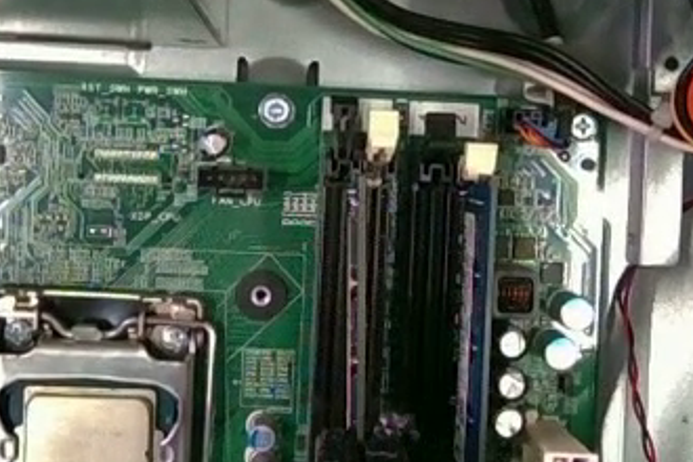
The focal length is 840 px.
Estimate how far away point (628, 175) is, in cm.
20.6
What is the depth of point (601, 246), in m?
0.203
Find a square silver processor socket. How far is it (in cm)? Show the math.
Pixel: (87, 442)
Edge pixels: (19, 458), (154, 458)
Size in the image = 154 - 19 = 135 px
Physical size ≈ 3.0 cm
Depth = focal length * physical size / size in the image = 840 * 3.0 / 135 = 18.7 cm
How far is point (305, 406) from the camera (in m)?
0.196
